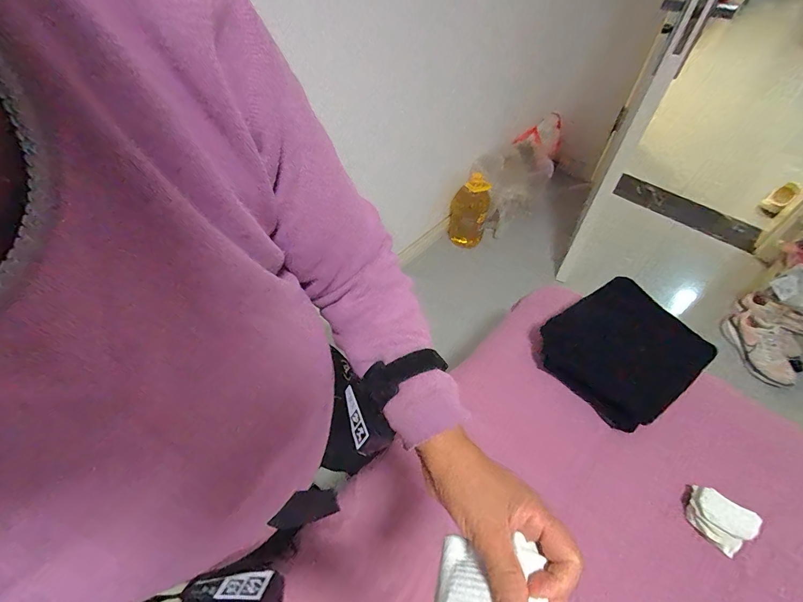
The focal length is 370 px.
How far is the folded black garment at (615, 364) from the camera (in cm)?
78.6
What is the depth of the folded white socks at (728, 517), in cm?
63.6
